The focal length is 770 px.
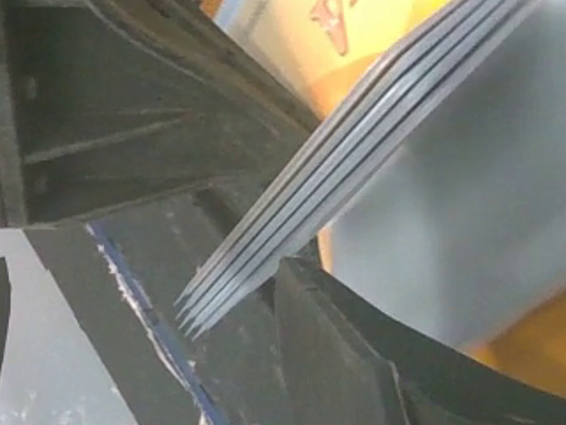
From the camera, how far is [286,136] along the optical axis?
0.197 metres

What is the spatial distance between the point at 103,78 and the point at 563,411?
0.409ft

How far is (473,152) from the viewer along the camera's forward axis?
180 millimetres

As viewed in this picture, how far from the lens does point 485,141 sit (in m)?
0.178

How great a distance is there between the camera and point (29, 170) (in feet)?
0.559

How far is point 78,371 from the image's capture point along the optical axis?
38.6 cm

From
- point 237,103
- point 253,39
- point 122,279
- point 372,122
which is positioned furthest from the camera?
point 122,279

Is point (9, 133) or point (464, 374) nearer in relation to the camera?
point (464, 374)

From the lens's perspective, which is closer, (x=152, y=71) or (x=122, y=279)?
(x=152, y=71)

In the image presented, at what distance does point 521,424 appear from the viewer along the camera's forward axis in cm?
7.0

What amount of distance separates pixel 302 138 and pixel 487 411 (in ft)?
0.423

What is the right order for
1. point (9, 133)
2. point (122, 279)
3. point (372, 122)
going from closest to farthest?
point (372, 122) → point (9, 133) → point (122, 279)

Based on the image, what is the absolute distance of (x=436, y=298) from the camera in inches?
7.93

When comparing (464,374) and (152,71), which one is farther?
(152,71)

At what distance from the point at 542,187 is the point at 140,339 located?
0.677ft

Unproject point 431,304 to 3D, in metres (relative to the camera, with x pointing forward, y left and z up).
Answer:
(0.203, -0.036, -0.023)

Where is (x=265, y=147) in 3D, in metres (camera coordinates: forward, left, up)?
(0.198, 0.005, 0.017)

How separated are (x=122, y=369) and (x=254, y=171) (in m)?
0.179

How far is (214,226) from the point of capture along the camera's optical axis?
281 millimetres

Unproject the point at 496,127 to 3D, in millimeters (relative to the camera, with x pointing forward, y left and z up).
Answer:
(175, -45, 19)

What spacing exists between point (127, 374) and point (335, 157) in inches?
9.31

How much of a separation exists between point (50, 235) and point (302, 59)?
8.36 inches

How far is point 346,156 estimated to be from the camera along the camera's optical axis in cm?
13.8
